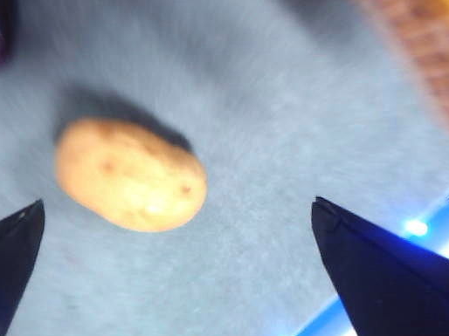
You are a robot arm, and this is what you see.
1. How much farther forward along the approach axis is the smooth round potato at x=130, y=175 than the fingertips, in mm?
83 mm ahead.
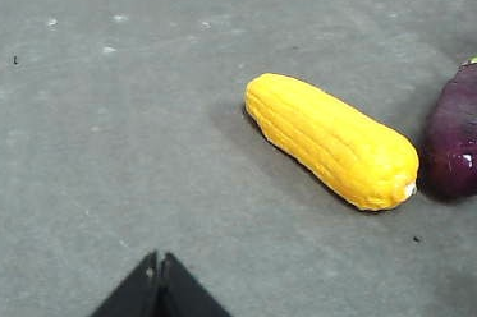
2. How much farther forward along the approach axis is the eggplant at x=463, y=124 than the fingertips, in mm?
195 mm ahead.
